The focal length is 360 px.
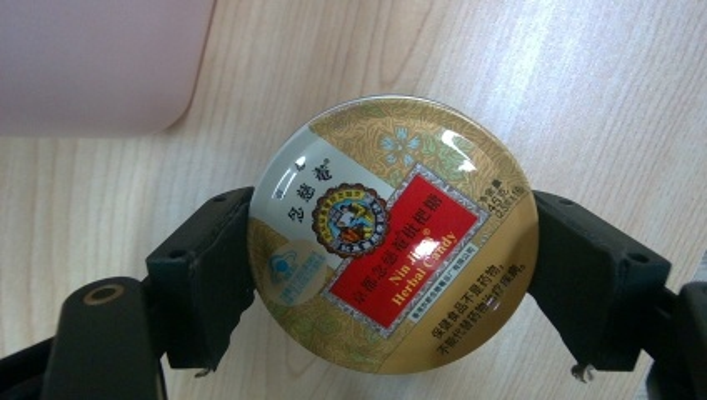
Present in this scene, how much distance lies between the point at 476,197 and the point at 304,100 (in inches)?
2.99

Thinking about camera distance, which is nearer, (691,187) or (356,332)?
(356,332)

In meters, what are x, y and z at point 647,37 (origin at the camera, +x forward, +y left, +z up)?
(0.119, -0.097, 0.054)

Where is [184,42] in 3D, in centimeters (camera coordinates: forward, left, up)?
(11.1, 5.2, 4.9)

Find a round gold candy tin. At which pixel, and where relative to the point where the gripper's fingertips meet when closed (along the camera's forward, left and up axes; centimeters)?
(392,239), offset (-3.0, 0.1, -0.1)

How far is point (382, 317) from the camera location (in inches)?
3.46

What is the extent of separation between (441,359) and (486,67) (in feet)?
0.311

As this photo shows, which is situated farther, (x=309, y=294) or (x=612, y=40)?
(x=612, y=40)

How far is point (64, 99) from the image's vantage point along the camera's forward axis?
8.0 centimetres

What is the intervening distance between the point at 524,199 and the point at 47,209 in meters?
0.174

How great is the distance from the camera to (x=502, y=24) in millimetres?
122

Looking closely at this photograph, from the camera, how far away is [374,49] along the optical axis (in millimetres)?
126

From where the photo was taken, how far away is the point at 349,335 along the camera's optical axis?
0.292 ft

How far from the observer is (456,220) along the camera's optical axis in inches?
3.22

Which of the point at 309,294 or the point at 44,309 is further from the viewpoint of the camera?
the point at 44,309

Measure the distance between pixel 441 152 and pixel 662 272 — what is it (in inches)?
1.78

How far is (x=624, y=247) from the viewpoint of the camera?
0.068 metres

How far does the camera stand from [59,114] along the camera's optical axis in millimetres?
84
